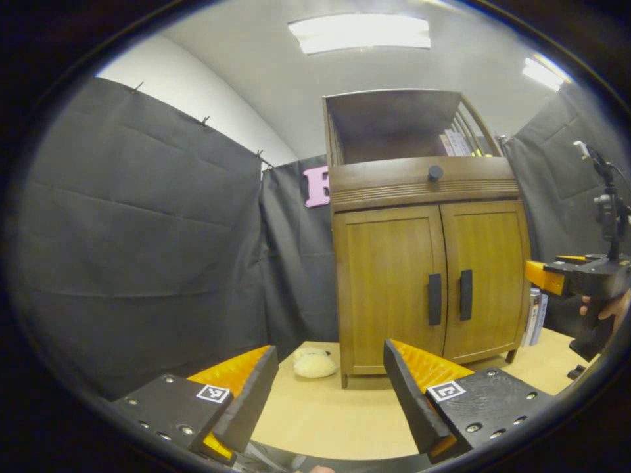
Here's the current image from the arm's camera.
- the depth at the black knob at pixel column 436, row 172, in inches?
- In camera coordinates, the black knob at pixel column 436, row 172 has a depth of 18 inches.
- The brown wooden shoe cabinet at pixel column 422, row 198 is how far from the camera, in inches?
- By my estimate, the brown wooden shoe cabinet at pixel column 422, row 198 is 19 inches from the camera.
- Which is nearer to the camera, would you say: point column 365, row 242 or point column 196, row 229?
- Measured from the camera, the closer of point column 365, row 242 and point column 196, row 229 is point column 365, row 242.
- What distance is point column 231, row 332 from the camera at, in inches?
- Point column 231, row 332 sits 37 inches from the camera.
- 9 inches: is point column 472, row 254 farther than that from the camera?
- yep
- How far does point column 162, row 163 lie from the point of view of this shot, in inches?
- The range from the camera to point column 162, row 163 is 29 inches.
